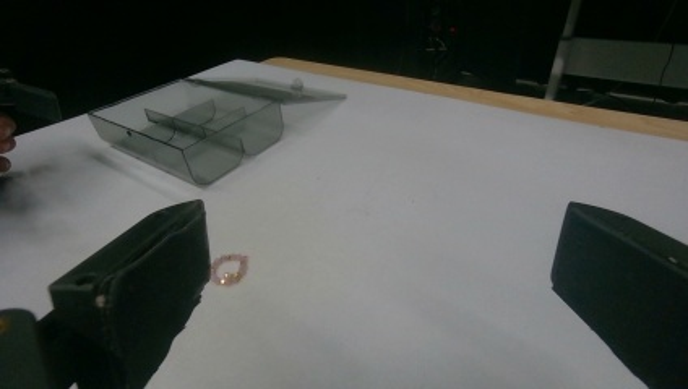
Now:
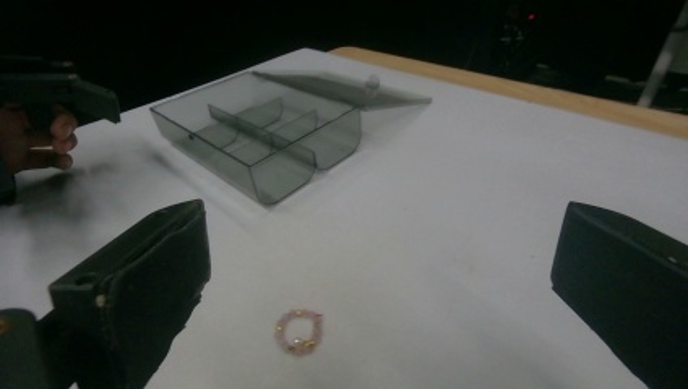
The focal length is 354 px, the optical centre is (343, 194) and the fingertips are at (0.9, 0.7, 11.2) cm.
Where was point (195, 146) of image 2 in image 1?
[134, 143]
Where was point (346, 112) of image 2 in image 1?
[266, 105]
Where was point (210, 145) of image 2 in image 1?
[146, 136]
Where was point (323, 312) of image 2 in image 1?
[249, 255]
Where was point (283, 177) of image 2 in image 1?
[214, 161]
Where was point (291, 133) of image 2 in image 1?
[219, 125]
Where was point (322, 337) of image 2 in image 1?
[247, 271]
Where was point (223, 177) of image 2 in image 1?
[161, 168]
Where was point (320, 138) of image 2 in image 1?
[246, 129]
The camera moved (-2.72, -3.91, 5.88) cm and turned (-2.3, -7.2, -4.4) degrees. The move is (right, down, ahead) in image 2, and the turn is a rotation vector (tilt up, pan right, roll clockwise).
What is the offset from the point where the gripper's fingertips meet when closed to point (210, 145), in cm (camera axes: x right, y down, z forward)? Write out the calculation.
Same point in image 1: (146, 136)
Lens distortion: small
Without the rotation = (146, 136) rotated by (2.3, 7.2, 4.4) degrees = (205, 113)
Disparity in y = 113 − 145 = -32 px
Pixels from centre = 113 − 194 = -81 px
Depth = (focal length × move down − pixels from centre × move ahead) / disparity = (354 × (-3.91) − (-81) × 5.88) / (-32) = (-1384.14 − (-476.28)) / (-32) = -907.86 / (-32) = 28.4 cm
Right of the camera = (x − centre x) × depth / focal length = (210 − 343) × 28.4 / 354 = -10.7 cm
Down from the camera = (y − centre y) × depth / focal length = (145 − 194) × 28.4 / 354 = -3.9 cm
From the fingertips = (right, down, depth) − fingertips = (-10.7, -3.9, 28.4) − (0.9, 0.7, 11.2) = (-11.6, -4.6, 17.2) cm
If I closed now, would that point be between the fingertips? no
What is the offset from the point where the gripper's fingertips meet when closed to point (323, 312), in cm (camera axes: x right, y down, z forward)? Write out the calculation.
Same point in image 1: (249, 255)
Lens distortion: small
Without the rotation = (249, 255) rotated by (2.3, 7.2, 4.4) degrees = (292, 234)
Disparity in y = 234 − 312 = -78 px
Pixels from centre = 234 − 194 = 40 px
Depth = (focal length × move down − pixels from centre × move ahead) / disparity = (354 × (-3.91) − 40 × 5.88) / (-78) = (-1384.14 − 235.2) / (-78) = -1619.34 / (-78) = 20.8 cm
Right of the camera = (x − centre x) × depth / focal length = (323 − 343) × 20.8 / 354 = -1.2 cm
Down from the camera = (y − centre y) × depth / focal length = (312 − 194) × 20.8 / 354 = 6.9 cm
From the fingertips = (right, down, depth) − fingertips = (-1.2, 6.9, 20.8) − (0.9, 0.7, 11.2) = (-2.1, 6.2, 9.6) cm
If I closed now, would that point be between the fingertips? no
